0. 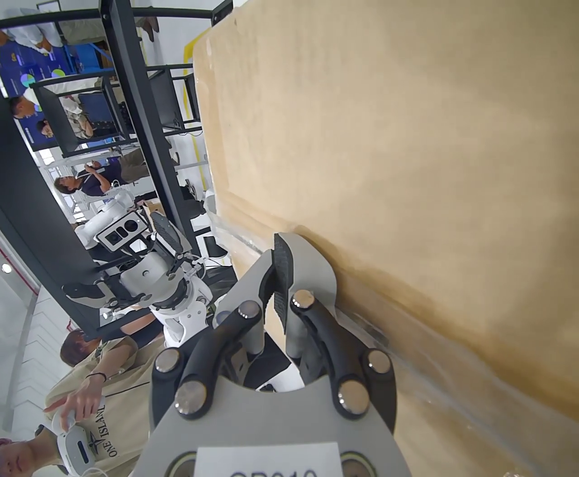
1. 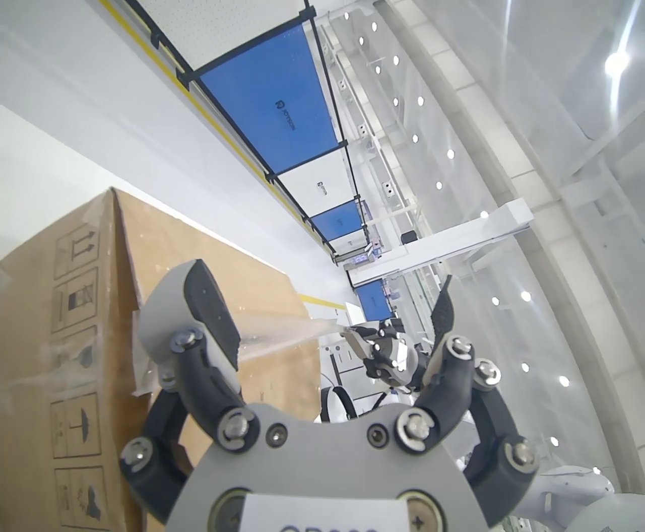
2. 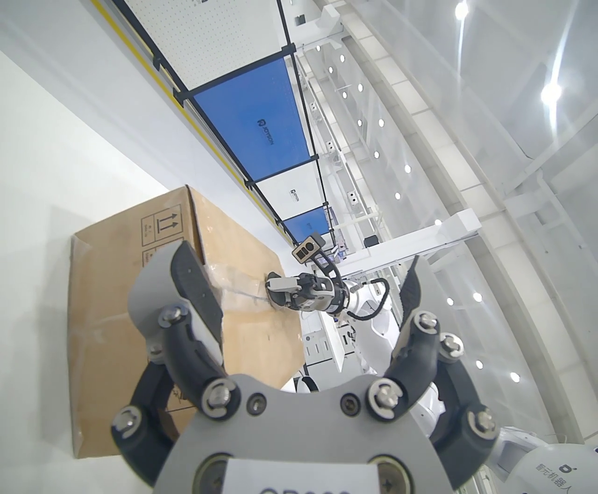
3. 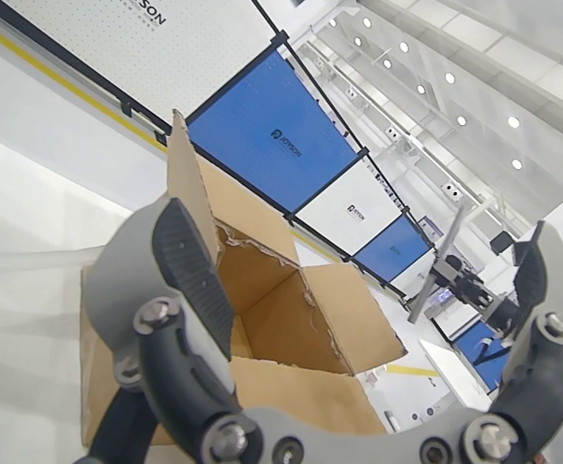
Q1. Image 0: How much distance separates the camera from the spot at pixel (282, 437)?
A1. Roughly 0.050 metres from the viewpoint.

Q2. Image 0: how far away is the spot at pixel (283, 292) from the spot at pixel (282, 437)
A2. I'd say 0.061 metres.

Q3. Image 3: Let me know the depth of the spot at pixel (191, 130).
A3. Approximately 2.774 metres.

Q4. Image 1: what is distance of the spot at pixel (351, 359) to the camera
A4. 3.222 metres from the camera.

